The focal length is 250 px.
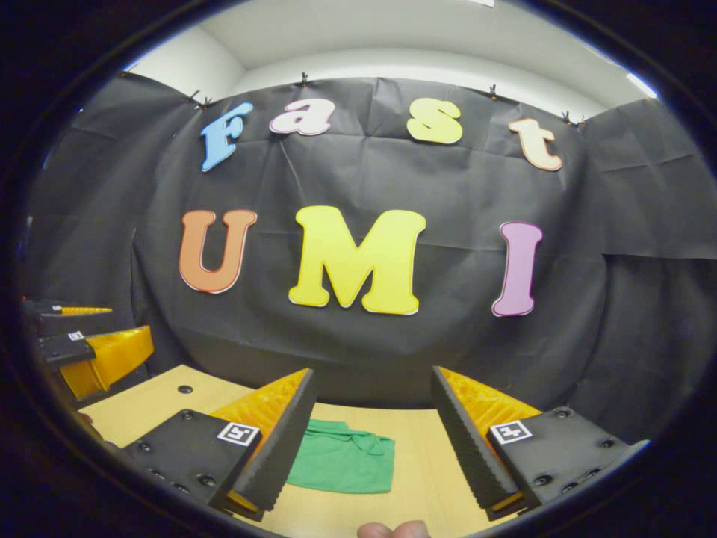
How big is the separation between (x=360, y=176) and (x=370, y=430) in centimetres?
81.5

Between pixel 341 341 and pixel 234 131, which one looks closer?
pixel 341 341

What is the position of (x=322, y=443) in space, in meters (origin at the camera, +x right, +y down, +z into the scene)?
(-0.095, 0.466, 0.421)

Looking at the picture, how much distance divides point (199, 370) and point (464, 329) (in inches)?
35.96

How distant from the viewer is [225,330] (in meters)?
0.644

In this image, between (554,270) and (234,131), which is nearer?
(554,270)

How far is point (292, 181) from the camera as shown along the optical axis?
2.206 feet

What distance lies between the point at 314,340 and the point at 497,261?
576mm

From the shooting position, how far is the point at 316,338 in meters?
0.632

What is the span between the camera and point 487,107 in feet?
2.205

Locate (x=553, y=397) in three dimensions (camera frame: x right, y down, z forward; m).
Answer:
(0.727, 0.544, 0.541)

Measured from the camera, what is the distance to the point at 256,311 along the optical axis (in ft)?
2.122

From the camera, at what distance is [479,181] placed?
647 millimetres

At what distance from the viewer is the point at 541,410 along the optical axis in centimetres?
54.6

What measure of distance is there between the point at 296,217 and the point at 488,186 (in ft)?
1.986

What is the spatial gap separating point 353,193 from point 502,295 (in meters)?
0.543

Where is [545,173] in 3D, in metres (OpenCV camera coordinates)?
(0.666, -0.402, 0.602)

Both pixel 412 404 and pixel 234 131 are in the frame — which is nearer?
pixel 412 404

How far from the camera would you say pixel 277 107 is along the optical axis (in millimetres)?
712

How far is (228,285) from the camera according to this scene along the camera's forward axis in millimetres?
650

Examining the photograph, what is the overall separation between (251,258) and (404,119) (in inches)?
29.20
